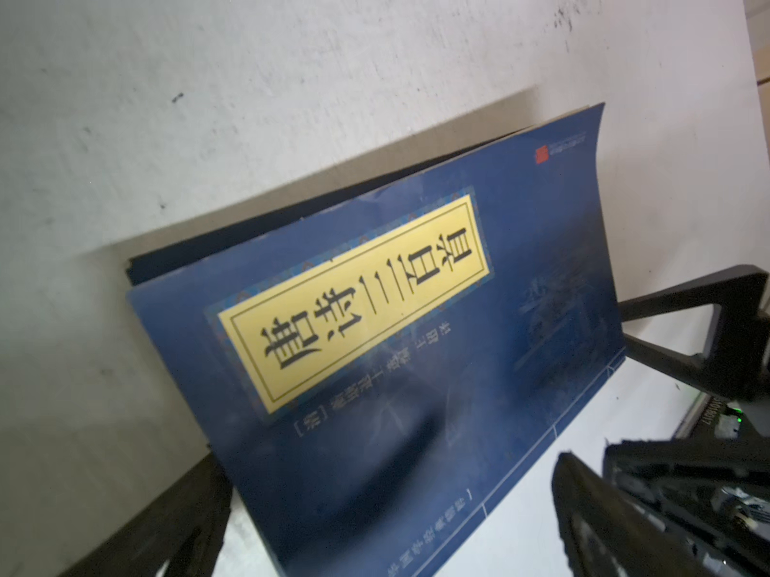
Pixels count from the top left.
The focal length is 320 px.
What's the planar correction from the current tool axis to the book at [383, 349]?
left: 0.003 meters / up: 0.021 meters
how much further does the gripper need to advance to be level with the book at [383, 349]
~0.026 meters
